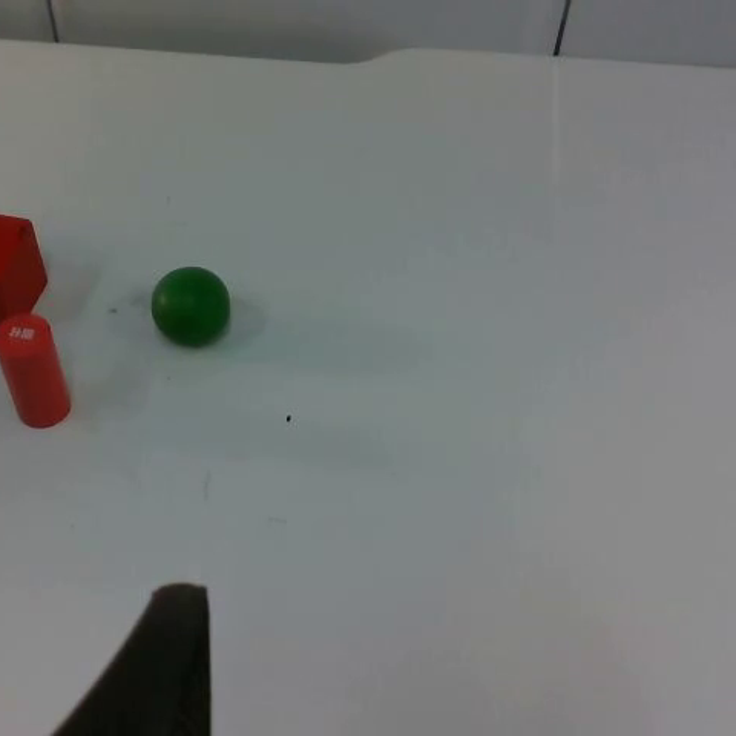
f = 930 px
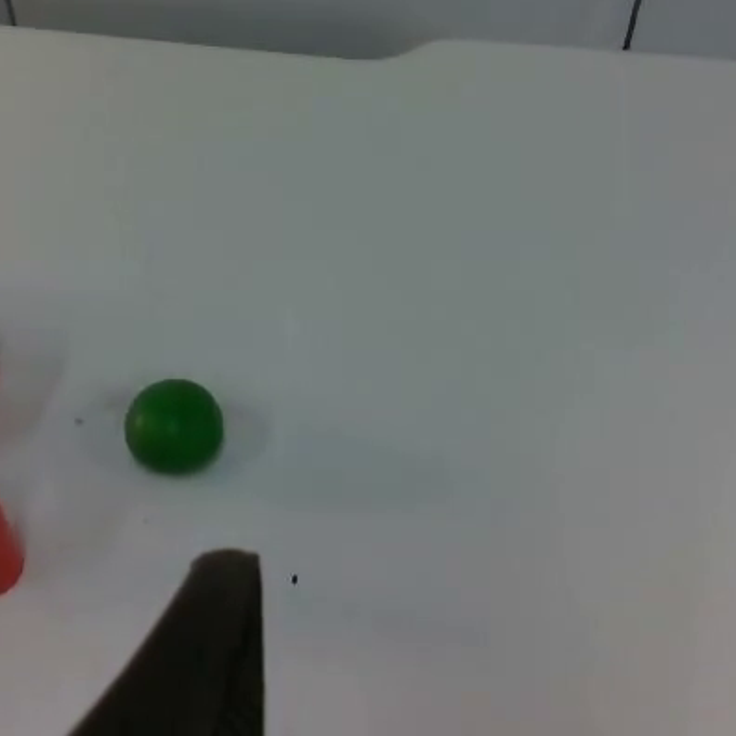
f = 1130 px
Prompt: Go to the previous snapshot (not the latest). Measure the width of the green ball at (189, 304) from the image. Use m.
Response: 0.044

